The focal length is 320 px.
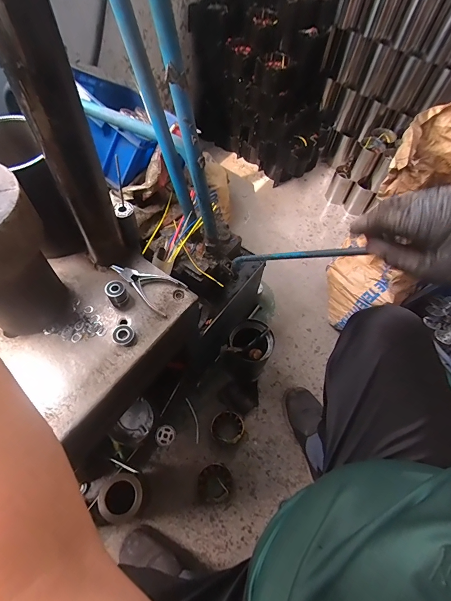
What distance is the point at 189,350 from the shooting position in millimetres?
928

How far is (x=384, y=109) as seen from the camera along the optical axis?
1.22 m

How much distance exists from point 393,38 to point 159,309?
1.28 m

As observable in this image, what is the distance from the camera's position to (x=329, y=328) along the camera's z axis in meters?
1.03

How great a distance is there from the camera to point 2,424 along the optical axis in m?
0.20

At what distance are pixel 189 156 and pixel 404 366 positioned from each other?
18.52 inches

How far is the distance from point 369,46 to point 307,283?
0.90 metres

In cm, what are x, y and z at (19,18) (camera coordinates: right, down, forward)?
(-18.3, -25.0, 28.0)

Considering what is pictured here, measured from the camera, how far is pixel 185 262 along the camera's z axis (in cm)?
69.1

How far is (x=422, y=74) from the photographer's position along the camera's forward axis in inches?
45.18

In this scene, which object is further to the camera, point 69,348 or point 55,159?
point 69,348

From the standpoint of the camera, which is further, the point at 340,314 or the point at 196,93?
the point at 196,93

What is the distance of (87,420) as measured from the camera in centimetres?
77.8

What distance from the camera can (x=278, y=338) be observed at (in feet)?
3.27

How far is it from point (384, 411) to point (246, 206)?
101.4cm

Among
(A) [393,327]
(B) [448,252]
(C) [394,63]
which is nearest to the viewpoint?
(B) [448,252]

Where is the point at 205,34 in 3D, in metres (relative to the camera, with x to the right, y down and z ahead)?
(-0.078, -1.012, 1.202)

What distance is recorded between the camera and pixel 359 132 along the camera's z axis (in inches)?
54.17

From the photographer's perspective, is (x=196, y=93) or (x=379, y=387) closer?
(x=379, y=387)

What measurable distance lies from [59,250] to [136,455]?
54.0 centimetres

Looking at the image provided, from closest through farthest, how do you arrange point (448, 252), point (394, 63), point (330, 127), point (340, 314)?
1. point (448, 252)
2. point (340, 314)
3. point (394, 63)
4. point (330, 127)

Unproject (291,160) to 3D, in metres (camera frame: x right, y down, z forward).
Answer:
(0.263, -0.555, 1.252)

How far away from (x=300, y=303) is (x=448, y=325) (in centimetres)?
43.2
